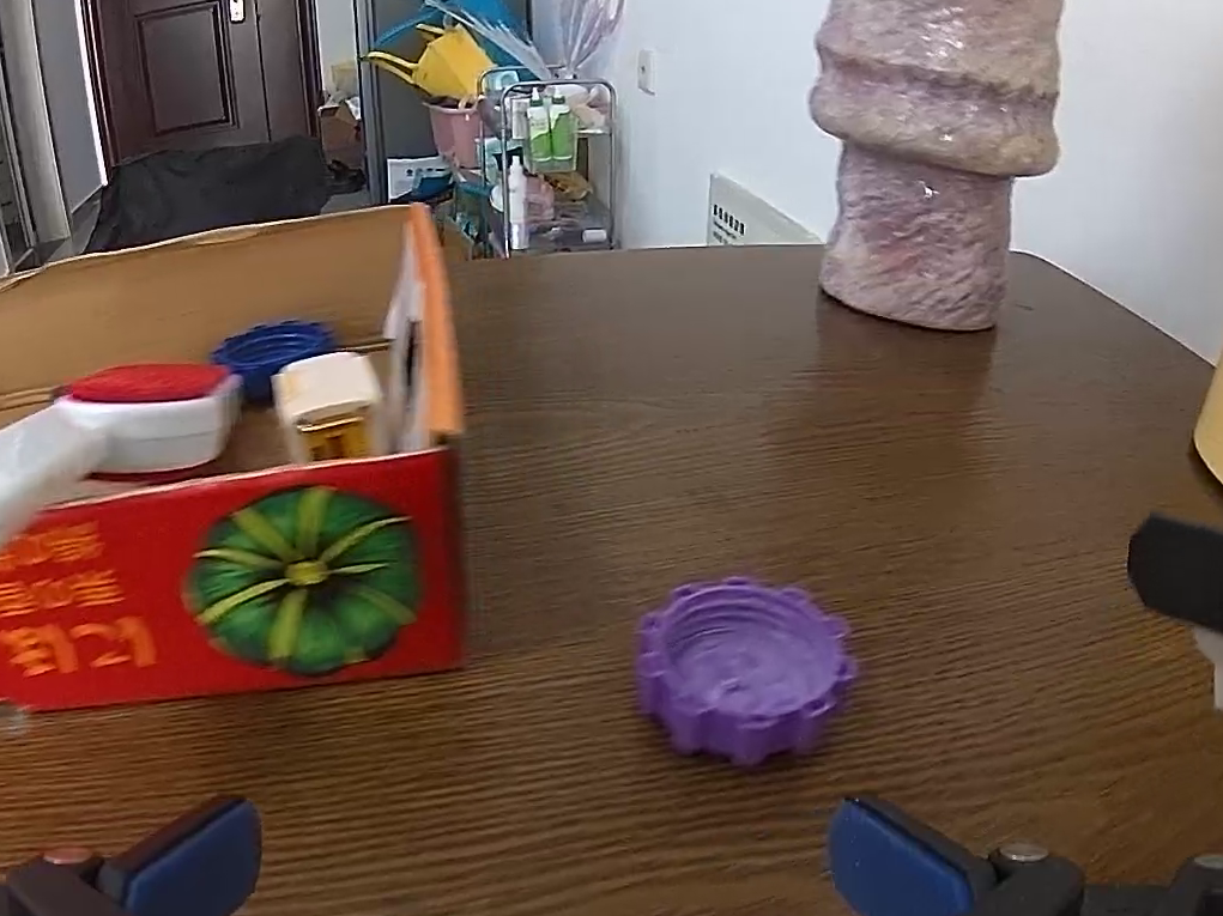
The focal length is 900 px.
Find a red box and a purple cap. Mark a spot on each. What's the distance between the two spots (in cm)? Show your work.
Red box: pixel (209, 584), depth ≈ 20.6 cm
Purple cap: pixel (748, 671), depth ≈ 21.8 cm
Gap in the image plane ≈ 13.3 cm
Depth gap = 21.8 - 20.6 = 1.2 cm
Distance = √(gap in the image plane² + depth gap²) = √(13.3² + 1.2²) = 13.4 cm
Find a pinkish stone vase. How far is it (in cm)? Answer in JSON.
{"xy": [942, 28], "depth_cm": 32.9}
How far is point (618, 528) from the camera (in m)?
0.29
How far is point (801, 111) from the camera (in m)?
1.03
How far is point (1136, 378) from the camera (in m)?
0.40
